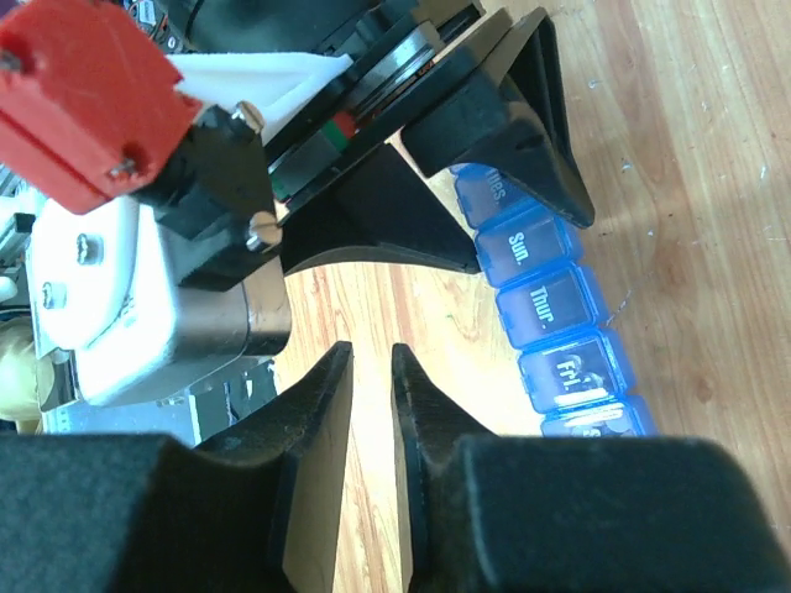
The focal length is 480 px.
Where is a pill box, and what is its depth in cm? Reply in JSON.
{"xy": [545, 308], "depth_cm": 19.6}
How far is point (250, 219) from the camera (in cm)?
6.7
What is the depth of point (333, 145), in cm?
10.9
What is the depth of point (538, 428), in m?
0.222
